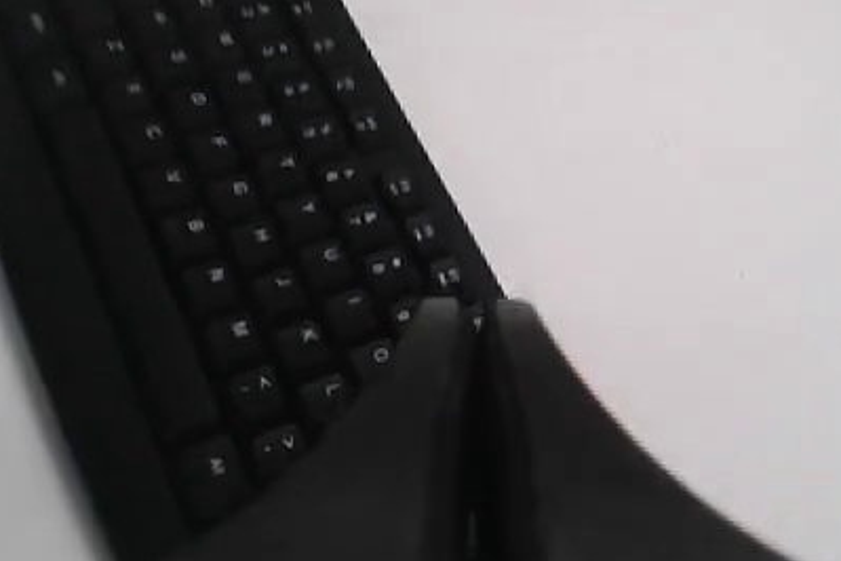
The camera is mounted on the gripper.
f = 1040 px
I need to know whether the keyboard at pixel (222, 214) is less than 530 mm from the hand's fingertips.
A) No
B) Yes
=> B
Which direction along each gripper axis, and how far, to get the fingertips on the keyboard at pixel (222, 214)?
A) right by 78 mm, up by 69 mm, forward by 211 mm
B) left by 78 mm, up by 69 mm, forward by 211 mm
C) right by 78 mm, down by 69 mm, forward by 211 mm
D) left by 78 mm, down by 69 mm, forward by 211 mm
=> D
